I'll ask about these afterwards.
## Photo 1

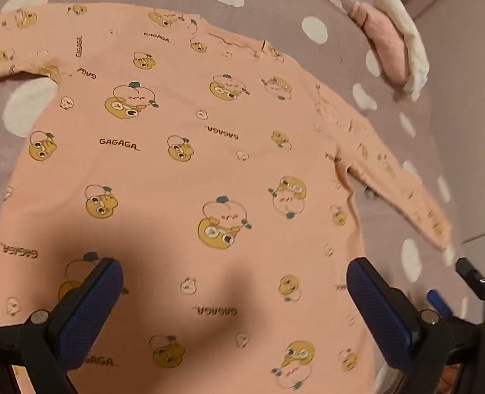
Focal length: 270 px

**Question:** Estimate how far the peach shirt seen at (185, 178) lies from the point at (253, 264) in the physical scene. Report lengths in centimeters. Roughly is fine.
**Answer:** 9 cm.

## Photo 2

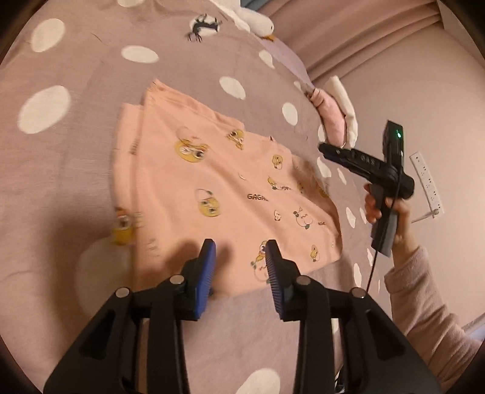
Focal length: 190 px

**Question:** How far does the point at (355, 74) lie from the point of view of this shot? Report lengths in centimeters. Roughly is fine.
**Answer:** 106 cm.

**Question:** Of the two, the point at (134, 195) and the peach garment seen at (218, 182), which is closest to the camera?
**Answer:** The point at (134, 195).

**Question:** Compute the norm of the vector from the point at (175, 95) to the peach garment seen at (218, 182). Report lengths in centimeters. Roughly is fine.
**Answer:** 14 cm.

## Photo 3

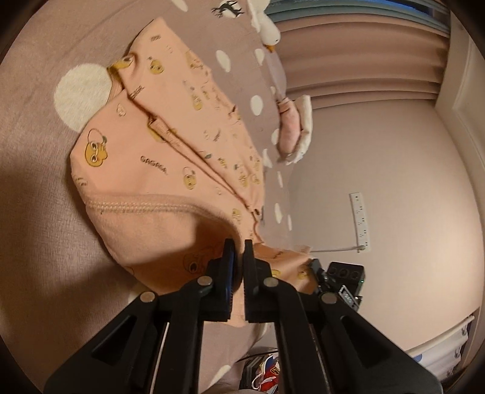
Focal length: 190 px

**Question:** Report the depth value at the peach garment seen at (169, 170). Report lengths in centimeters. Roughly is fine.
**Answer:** 17 cm.

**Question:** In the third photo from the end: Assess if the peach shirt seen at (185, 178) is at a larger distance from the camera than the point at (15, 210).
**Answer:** Yep.

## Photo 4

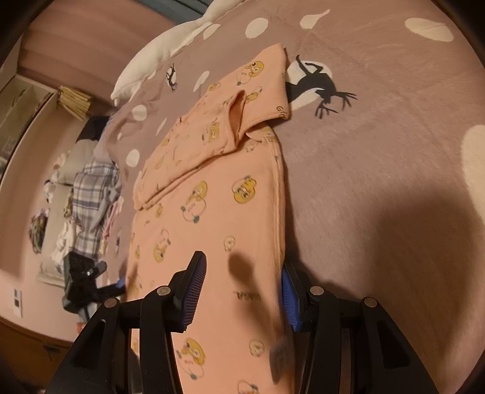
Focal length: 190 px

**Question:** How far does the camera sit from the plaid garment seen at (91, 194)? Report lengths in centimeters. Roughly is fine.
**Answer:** 81 cm.

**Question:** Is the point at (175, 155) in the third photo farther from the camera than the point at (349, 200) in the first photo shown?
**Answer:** Nope.

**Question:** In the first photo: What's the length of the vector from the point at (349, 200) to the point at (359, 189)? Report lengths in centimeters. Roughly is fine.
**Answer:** 4 cm.

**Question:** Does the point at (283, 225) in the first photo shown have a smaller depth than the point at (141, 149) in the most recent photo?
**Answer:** Yep.

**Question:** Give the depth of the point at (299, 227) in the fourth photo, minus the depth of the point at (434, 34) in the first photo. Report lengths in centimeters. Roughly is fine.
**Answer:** -82 cm.

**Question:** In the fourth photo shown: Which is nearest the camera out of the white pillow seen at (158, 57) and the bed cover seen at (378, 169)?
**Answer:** The bed cover.

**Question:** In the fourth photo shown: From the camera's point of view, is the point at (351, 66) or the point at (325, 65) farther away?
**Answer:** The point at (325, 65).

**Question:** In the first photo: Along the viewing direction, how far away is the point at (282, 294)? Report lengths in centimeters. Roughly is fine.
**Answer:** 22 cm.

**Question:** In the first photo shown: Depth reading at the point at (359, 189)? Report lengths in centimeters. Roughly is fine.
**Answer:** 34 cm.

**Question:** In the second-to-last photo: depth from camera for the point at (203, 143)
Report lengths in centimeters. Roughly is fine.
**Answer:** 22 cm.

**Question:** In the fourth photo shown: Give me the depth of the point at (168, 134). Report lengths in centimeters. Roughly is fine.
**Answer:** 38 cm.

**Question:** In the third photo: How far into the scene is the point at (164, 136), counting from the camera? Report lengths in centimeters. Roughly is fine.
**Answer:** 17 cm.

